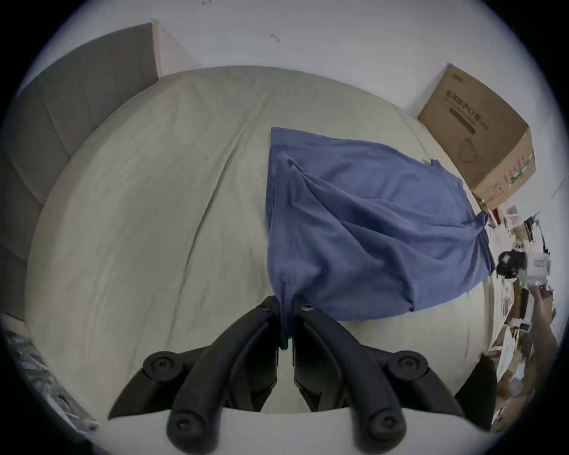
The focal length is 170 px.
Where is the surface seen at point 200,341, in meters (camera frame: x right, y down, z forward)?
(-0.074, 0.099, 0.114)

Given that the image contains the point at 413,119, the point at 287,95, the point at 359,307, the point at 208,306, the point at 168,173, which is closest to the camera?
the point at 208,306

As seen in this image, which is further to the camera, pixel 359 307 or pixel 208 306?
pixel 359 307

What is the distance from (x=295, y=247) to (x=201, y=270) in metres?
0.10

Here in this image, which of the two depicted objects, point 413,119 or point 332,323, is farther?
point 413,119

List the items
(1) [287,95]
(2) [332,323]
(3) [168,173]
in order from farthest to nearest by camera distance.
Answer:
(1) [287,95], (3) [168,173], (2) [332,323]

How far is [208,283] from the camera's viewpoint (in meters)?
0.14

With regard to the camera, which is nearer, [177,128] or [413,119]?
[177,128]

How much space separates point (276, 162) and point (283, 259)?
13.4 centimetres

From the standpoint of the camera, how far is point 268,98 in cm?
32.8

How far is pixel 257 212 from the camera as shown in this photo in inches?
7.07

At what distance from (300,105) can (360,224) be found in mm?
319

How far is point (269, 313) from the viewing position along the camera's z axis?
0.08 m

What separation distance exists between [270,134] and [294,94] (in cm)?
24.9

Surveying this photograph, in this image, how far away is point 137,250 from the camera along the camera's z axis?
13.6 centimetres

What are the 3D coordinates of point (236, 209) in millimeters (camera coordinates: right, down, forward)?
(-52, -20, 177)

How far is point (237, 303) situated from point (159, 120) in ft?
1.29

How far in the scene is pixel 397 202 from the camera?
0.23 metres

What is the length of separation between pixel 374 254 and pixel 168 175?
0.930ft

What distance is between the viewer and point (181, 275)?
136 mm

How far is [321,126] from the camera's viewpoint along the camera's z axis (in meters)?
0.29

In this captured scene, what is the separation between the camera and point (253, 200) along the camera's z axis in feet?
0.61

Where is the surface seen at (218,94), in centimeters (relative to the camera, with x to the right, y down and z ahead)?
(-17.0, -34.5, 32.1)
